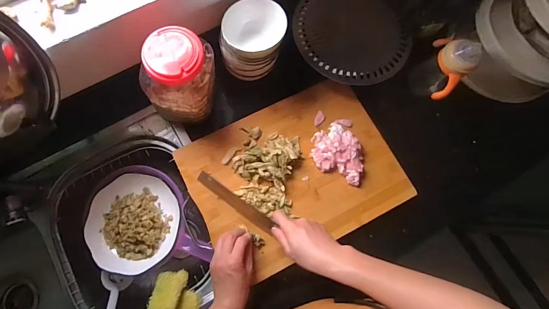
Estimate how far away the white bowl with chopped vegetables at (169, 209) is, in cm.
61.9
